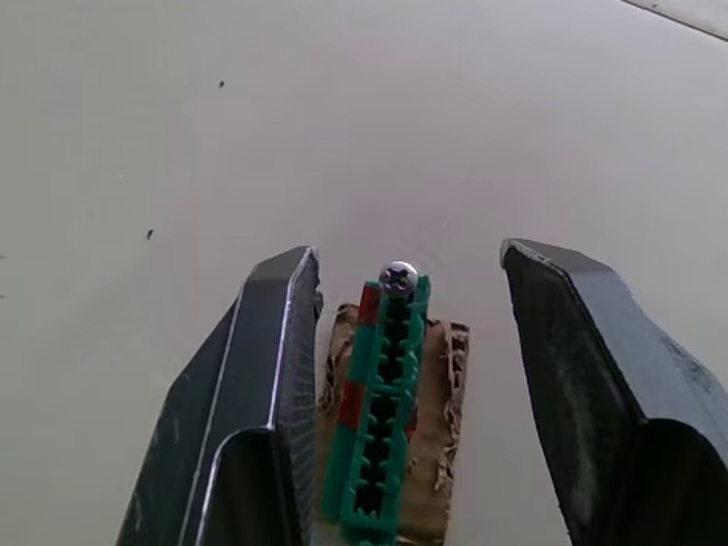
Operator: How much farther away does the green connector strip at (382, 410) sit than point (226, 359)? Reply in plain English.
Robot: About 3.0 cm further away.
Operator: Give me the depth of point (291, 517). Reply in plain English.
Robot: Close to 6.5 cm.
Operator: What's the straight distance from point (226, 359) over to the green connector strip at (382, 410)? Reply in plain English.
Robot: Close to 3.7 cm.
